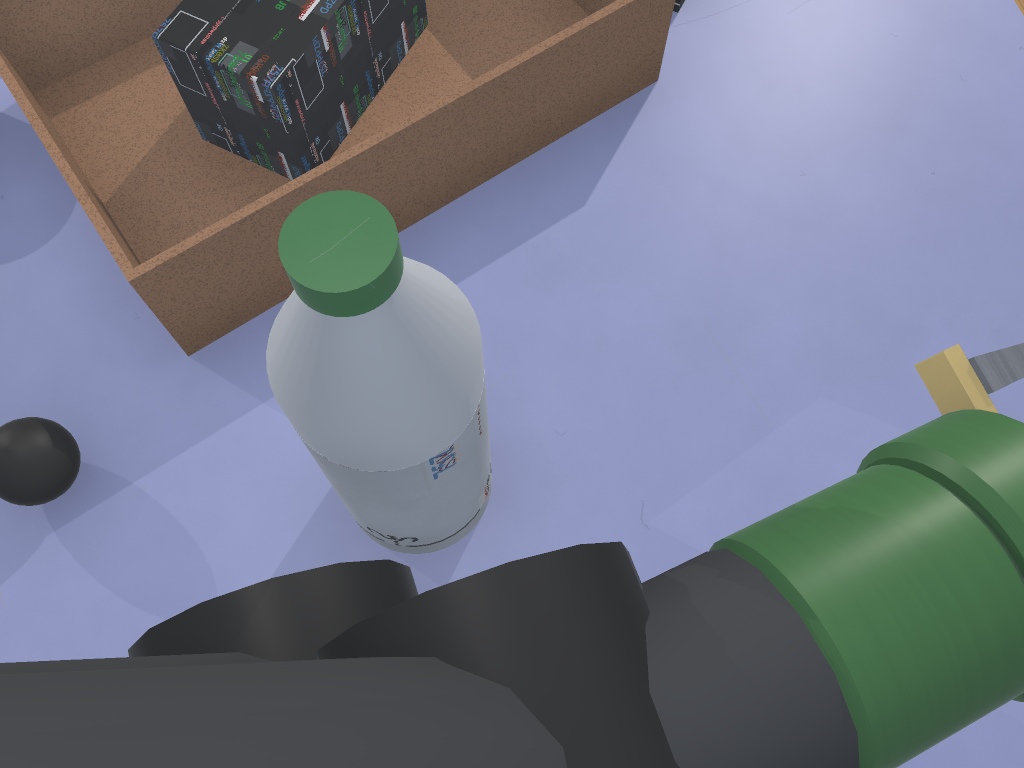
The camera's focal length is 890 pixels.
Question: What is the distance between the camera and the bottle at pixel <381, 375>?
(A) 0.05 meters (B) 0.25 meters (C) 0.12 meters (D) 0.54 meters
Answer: B

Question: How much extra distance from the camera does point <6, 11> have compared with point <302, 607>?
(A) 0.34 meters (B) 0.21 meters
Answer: B

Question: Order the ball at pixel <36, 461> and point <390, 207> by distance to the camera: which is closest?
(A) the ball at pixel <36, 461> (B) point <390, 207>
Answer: A

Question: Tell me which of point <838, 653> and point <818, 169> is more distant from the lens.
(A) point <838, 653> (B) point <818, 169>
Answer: B

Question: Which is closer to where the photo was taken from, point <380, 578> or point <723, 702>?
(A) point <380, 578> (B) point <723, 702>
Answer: B

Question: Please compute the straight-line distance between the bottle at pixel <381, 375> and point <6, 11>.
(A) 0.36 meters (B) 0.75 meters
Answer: A

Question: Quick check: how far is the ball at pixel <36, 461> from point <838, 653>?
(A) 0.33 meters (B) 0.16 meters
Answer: A

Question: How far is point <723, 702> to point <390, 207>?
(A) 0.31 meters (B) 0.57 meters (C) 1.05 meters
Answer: A

